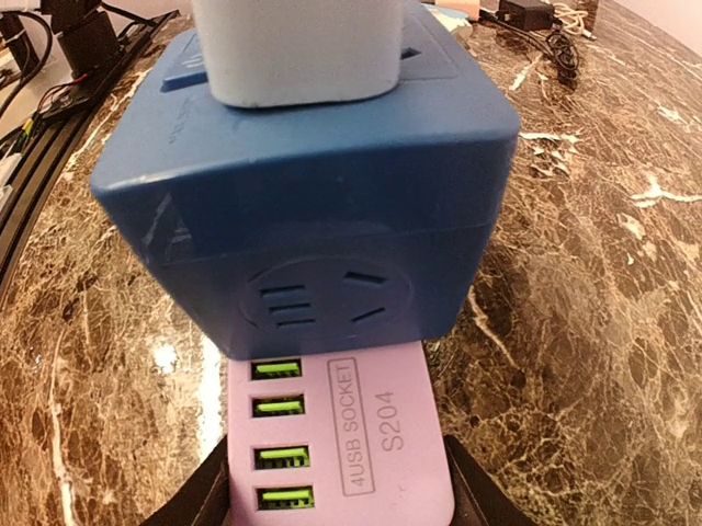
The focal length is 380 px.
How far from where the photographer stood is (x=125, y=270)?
15.4 centimetres

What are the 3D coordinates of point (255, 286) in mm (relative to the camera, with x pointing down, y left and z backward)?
(5, 17, -75)

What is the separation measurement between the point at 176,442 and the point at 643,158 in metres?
0.271

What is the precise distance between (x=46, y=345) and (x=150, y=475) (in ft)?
0.280

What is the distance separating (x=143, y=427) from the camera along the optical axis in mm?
112

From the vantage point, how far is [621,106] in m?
0.199

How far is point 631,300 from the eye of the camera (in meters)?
0.119

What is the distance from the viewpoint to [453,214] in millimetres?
63

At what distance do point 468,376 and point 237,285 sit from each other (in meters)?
0.080

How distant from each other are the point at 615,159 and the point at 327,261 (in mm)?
193

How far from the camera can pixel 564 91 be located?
8.28 inches

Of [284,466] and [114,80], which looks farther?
[114,80]

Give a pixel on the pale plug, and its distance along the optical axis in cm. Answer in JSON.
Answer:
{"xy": [297, 45], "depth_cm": 5.1}

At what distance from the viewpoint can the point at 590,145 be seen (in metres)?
0.175

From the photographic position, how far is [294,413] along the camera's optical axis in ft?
0.311

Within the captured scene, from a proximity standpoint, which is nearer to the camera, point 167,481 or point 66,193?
point 167,481

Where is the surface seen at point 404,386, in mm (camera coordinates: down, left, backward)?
(33, -17, -96)

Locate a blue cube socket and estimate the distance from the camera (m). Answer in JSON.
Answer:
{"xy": [308, 209], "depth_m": 0.060}

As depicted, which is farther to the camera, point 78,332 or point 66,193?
point 66,193
